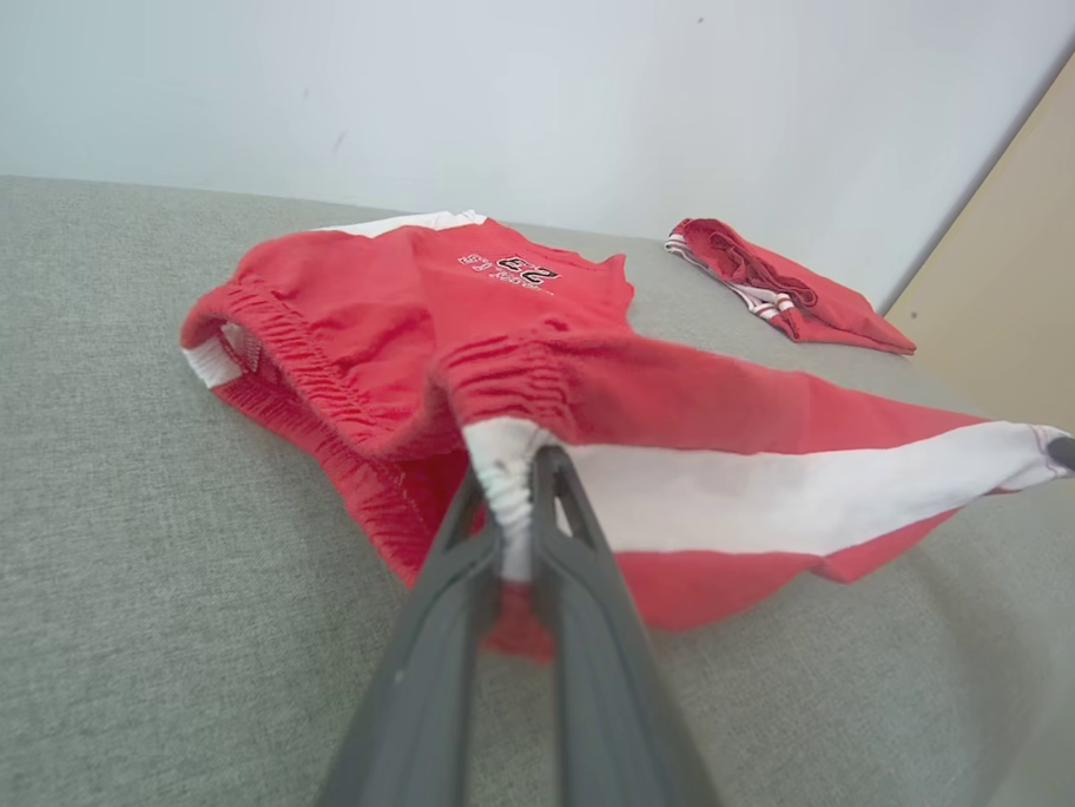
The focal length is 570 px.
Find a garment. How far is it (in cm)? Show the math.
Pixel: (841, 467)
Opposite edges: (185, 323), (921, 537)
Span in pixels = sqrt((921 - 185)^2 + (537 - 323)^2) = 766 px
Real span ≈ 28.3 cm
Distance = focal length * real span / span in pixels = 570 * 28.3 / 766 = 21.1 cm
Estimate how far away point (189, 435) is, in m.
0.194
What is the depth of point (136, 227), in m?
0.286
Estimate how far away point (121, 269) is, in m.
0.251
